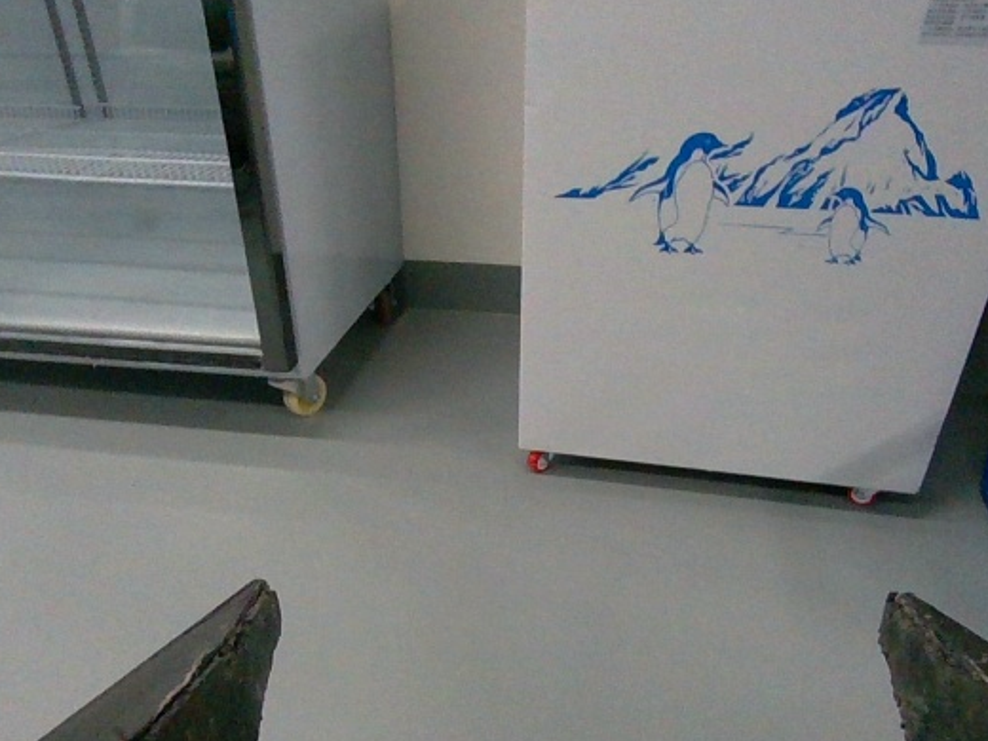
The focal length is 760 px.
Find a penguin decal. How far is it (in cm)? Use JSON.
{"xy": [690, 183], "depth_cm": 76.9}
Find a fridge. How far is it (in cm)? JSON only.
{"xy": [774, 179], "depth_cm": 75.0}
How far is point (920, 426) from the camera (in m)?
0.856
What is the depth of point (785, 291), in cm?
80.6
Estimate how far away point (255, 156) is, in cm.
83.1
